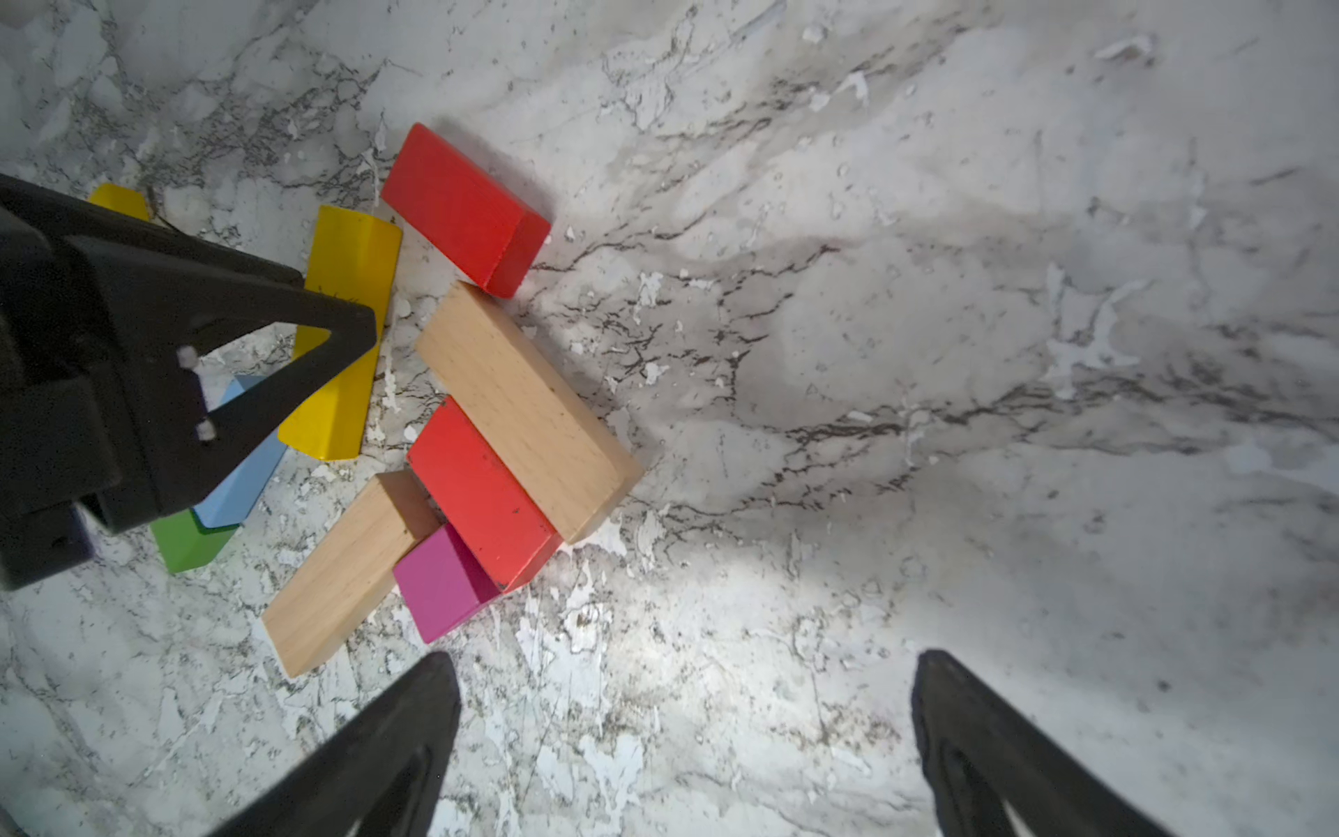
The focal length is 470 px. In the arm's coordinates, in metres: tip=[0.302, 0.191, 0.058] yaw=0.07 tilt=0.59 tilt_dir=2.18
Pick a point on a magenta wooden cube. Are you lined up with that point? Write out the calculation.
Magenta wooden cube: at (448, 588)
Going straight down, the gripper lands at: (730, 598)
Offset right in the image ≈ -0.097 m
Offset up in the image ≈ -0.004 m
Image right, in the arm's axes = (cos(yaw), sin(yaw)) = (cos(0.07), sin(0.07)) = (0.998, 0.070)
Image up, in the arm's axes = (-sin(yaw), cos(yaw)) = (-0.070, 0.998)
Move = offset right × image right + offset up × image up = -0.097 × (0.998, 0.070) + (-0.004) × (-0.070, 0.998) = (-0.097, -0.011) m
Goal = tip + move = (0.302, 0.191) + (-0.097, -0.011) = (0.205, 0.180) m
Length of the move = √((-0.097)² + (-0.011)²) = 0.098 m
Lined up (within 0.02 m)? 0.098 ≥ 0.02, so no
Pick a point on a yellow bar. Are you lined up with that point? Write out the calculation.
Yellow bar: at (356, 245)
Going straight down, the gripper lands at: (730, 598)
Offset right in the image ≈ -0.141 m
Offset up in the image ≈ 0.112 m
Image right, in the arm's axes = (cos(yaw), sin(yaw)) = (cos(0.07), sin(0.07)) = (0.998, 0.070)
Image up, in the arm's axes = (-sin(yaw), cos(yaw)) = (-0.070, 0.998)
Move = offset right × image right + offset up × image up = -0.141 × (0.998, 0.070) + 0.112 × (-0.070, 0.998) = (-0.149, 0.102) m
Goal = tip + move = (0.302, 0.191) + (-0.149, 0.102) = (0.153, 0.293) m
Length of the move = √((-0.149)² + 0.102²) = 0.181 m
Lined up (within 0.02 m)? 0.181 ≥ 0.02, so no
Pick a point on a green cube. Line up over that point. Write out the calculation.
Green cube: at (188, 545)
Going straight down, the gripper lands at: (730, 598)
Offset right in the image ≈ -0.249 m
Offset up in the image ≈ -0.003 m
Image right, in the arm's axes = (cos(yaw), sin(yaw)) = (cos(0.07), sin(0.07)) = (0.998, 0.070)
Image up, in the arm's axes = (-sin(yaw), cos(yaw)) = (-0.070, 0.998)
Move = offset right × image right + offset up × image up = -0.249 × (0.998, 0.070) + (-0.003) × (-0.070, 0.998) = (-0.248, -0.020) m
Goal = tip + move = (0.302, 0.191) + (-0.248, -0.020) = (0.054, 0.171) m
Length of the move = √((-0.248)² + (-0.020)²) = 0.249 m
Lined up before moving (within 0.02 m)? 0.249 ≥ 0.02, so no
